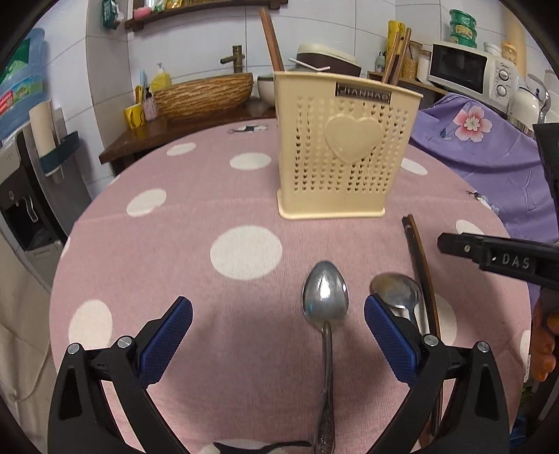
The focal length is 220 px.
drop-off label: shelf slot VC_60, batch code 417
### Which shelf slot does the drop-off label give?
VC_60

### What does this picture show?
A kitchen scene with spoons and a cream-coloured container with a heart on it resting on a pink, white-dotted tablecloth, with black gripper fingers in the foreground.

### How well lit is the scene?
The scene is brightly and fairly evenly lit.

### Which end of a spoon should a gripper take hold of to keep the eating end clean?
The handle end

### How much distance separates the camera from the woven basin at (206, 93)? Answer in cm. Answer in JSON.
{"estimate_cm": 53.3}

